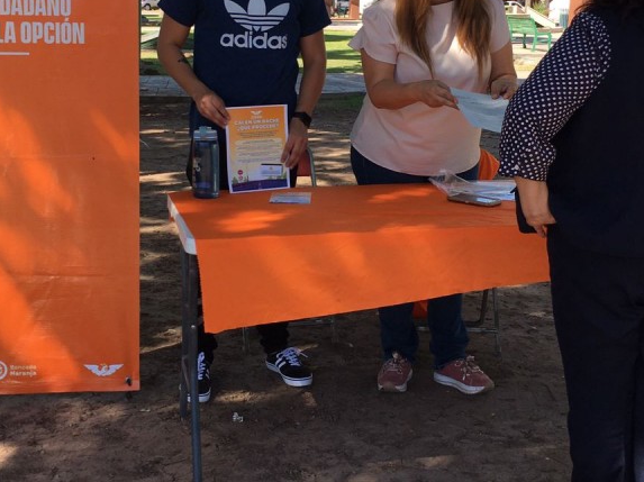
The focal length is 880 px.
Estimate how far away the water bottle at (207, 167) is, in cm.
312.7
